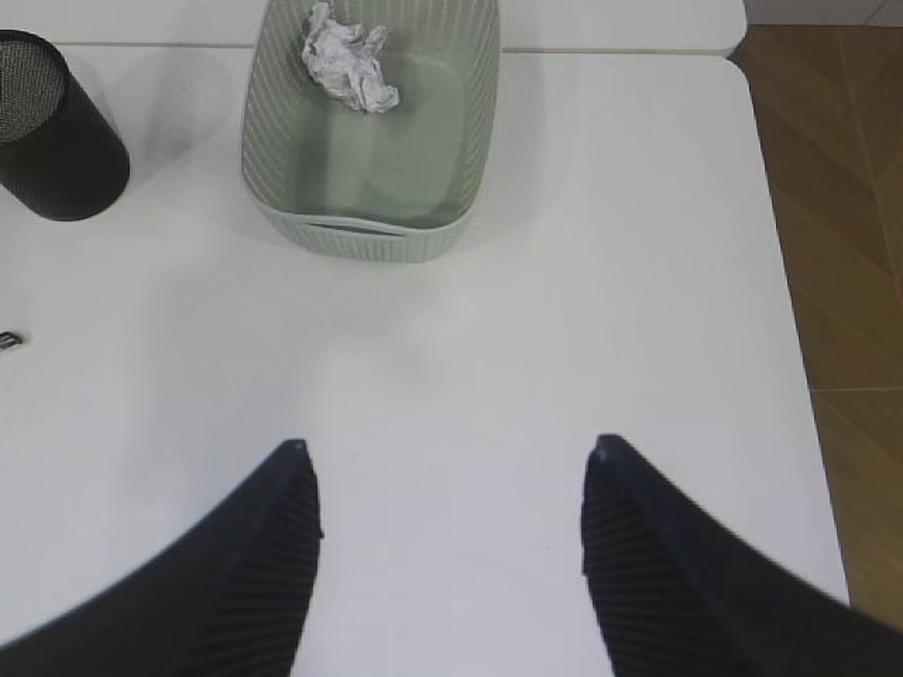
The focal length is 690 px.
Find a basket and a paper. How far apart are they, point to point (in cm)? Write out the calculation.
Basket: pixel (353, 184), depth: about 51.9 cm
Paper: pixel (340, 55), depth: about 48.9 cm
Offset in the image plane: about 8.4 cm
Depth offset = 51.9 - 48.9 = 3.0 cm
Straight-line distance = sqrt(offset in the image plane^2 + depth offset^2) = sqrt(8.4^2 + 3.0^2) = 8.9 cm
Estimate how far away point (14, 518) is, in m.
0.436
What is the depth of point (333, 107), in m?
0.535
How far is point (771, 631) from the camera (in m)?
0.065
